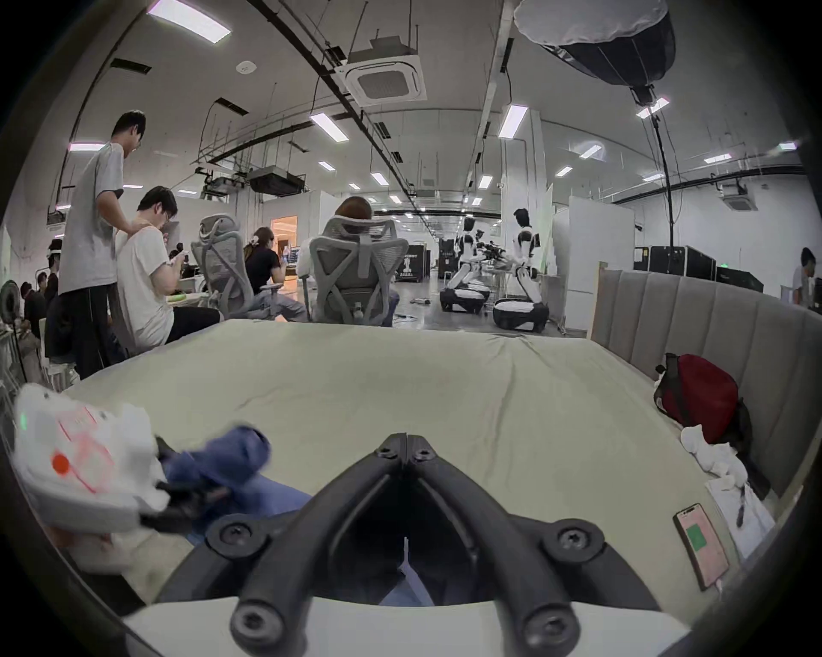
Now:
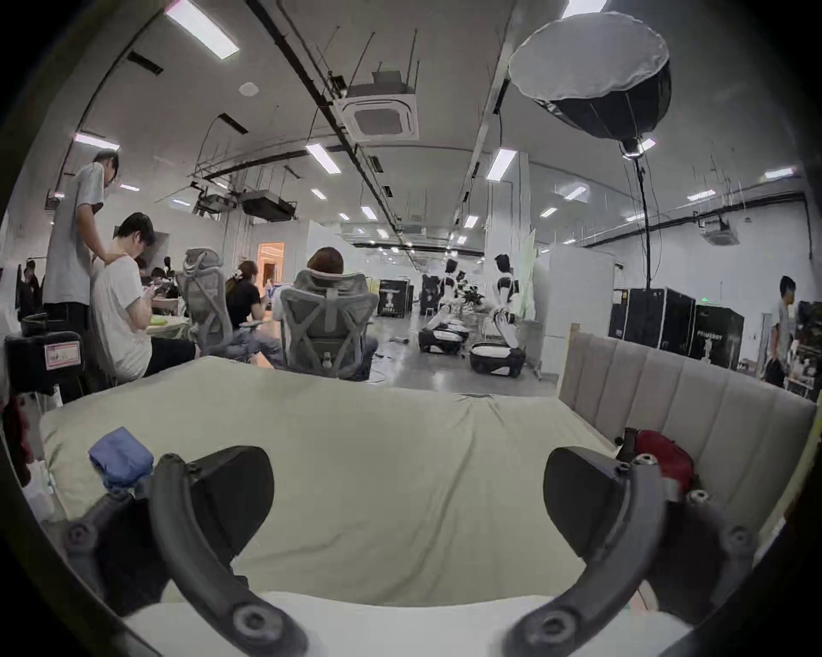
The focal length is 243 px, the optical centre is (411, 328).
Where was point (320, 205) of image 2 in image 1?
[328, 177]
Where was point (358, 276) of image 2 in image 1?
[388, 222]
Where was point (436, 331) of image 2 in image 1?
[457, 290]
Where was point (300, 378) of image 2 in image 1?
[332, 327]
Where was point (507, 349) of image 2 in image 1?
[531, 304]
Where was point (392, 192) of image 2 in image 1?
[402, 157]
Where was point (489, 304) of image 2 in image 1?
[510, 259]
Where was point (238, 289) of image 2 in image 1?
[255, 255]
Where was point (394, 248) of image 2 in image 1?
[408, 213]
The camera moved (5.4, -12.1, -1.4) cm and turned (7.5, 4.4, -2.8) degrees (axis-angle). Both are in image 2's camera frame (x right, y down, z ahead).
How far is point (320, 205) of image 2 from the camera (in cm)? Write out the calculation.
In image 1: (328, 177)
Lens distortion: too large to triangulate
Depth ≈ 766.5 cm
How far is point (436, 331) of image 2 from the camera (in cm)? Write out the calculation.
In image 1: (457, 290)
Lens distortion: small
Corrected for the turn = (457, 290) rotated by (-7.5, -4.4, 2.8) degrees = (438, 324)
Shift in y = 324 - 331 = -7 px, too small to triangulate
Depth ≈ 393.2 cm
